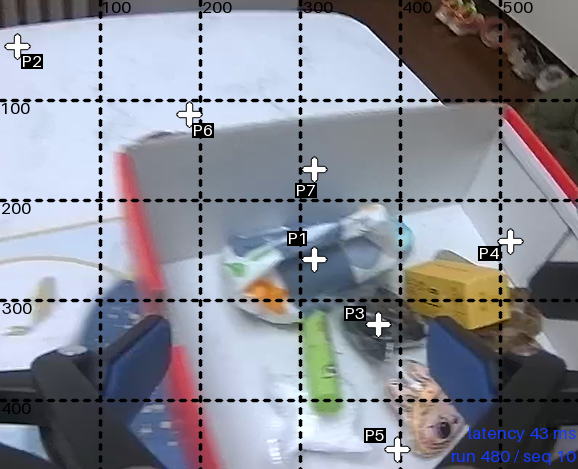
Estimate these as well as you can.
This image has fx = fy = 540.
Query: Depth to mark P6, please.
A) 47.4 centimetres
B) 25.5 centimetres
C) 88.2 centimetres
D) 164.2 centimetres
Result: A)
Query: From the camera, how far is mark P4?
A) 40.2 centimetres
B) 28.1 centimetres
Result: A)
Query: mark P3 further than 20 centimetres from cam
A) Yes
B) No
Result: A)
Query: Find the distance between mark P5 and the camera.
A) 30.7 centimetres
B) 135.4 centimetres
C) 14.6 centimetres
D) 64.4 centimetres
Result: A)
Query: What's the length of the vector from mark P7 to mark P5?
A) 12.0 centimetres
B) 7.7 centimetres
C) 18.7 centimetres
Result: C)
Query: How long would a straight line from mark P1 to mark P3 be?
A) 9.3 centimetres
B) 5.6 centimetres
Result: B)
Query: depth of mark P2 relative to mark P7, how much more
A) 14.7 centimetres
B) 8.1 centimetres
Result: A)
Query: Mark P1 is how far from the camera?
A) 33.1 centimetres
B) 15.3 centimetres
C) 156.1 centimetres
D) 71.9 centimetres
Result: A)
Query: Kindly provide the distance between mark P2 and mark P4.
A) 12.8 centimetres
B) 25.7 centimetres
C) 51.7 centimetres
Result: C)
